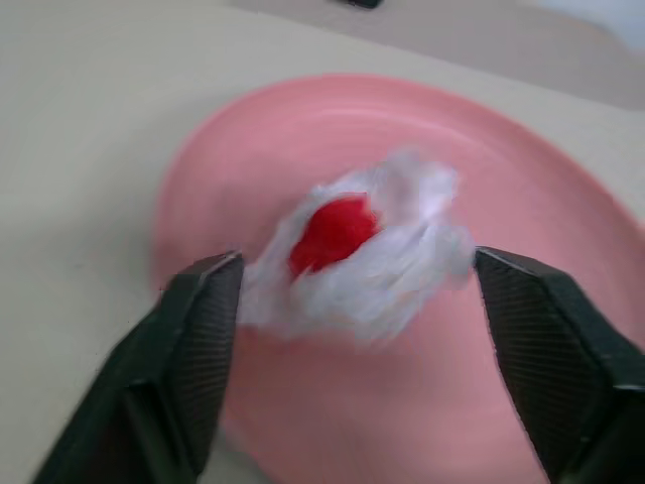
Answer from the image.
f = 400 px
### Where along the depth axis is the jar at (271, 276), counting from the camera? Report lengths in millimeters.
I can't spot any jar.

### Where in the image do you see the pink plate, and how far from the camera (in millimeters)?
(564, 202), 199 mm

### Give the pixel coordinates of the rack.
I can't spot any rack.

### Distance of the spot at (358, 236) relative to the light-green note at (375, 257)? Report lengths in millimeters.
I can't answer that: there isn't a light-green note in the photo.

